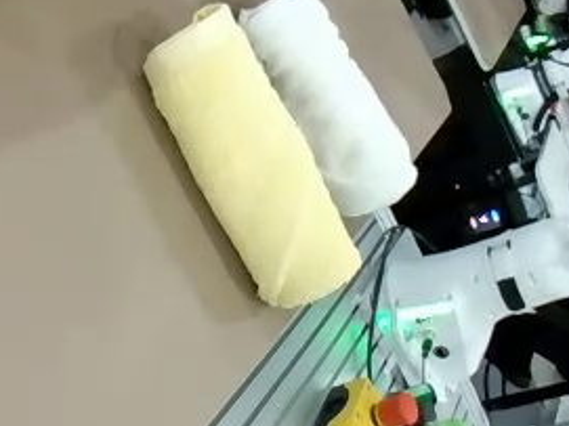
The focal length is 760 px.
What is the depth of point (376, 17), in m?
0.976
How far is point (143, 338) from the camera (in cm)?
46.4
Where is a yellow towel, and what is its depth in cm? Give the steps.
Location: (250, 160)
Edges: (179, 31), (325, 294)
Size in pixels = sqrt((325 - 179)^2 + (294 - 31)^2) = 301 px
Actual size: about 20.8 cm
Distance = focal length * actual size / size in pixels = 760 * 20.8 / 301 = 52.5 cm
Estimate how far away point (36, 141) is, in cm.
44.5
